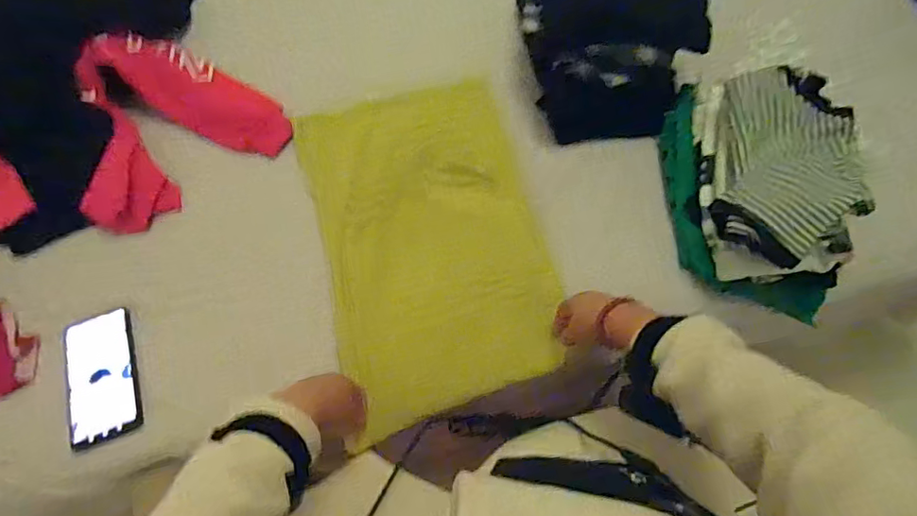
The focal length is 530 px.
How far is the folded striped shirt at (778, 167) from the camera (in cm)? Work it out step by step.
Edges: (788, 66), (788, 269)
Real size ≈ 24.8 cm
Size in the image = 269 - 66 = 203 px
Distance from the camera = focal length × real size / size in the image = 530 × 24.8 / 203 = 64.7 cm
